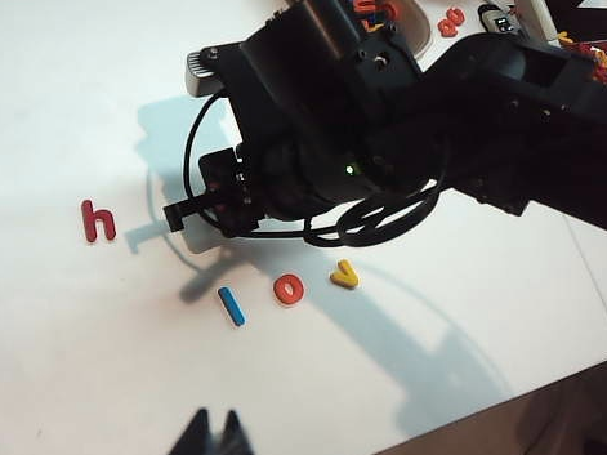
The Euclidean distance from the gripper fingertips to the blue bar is 35.8 cm.
